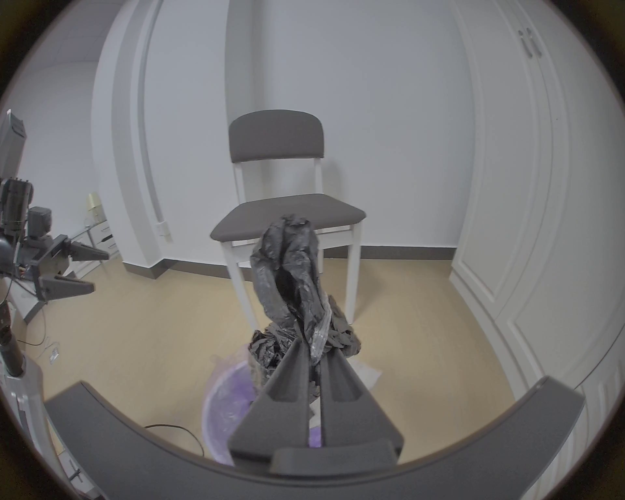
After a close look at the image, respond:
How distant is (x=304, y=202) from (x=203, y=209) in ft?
1.877

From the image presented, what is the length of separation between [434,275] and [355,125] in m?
0.907

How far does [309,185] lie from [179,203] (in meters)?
0.731

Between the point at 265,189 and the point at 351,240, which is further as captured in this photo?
the point at 265,189

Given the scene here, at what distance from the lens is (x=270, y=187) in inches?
36.23

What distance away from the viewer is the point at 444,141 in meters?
0.641

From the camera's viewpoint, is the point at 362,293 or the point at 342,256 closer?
the point at 362,293

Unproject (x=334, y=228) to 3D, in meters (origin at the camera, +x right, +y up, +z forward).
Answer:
(0.058, 0.058, 0.439)

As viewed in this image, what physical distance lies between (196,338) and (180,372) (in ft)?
0.524

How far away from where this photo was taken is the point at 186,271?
3.223 feet

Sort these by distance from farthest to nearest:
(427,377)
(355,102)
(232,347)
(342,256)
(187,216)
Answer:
(342,256), (187,216), (355,102), (232,347), (427,377)

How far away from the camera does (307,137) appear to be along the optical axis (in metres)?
0.606

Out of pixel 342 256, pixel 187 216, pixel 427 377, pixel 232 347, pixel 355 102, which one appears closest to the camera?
pixel 427 377

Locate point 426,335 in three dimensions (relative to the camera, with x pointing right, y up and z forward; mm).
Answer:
(434, -321, 519)

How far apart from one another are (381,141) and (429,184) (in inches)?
13.67

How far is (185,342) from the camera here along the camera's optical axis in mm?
526

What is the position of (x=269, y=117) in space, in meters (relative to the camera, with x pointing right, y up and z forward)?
(-0.168, 0.523, 0.548)

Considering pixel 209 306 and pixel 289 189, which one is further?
pixel 289 189

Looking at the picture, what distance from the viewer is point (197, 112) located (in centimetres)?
52.8

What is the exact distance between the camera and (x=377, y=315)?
2.108ft

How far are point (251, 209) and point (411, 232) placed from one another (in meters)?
0.882

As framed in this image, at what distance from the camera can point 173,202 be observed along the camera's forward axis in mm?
763

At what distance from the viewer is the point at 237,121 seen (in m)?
0.526
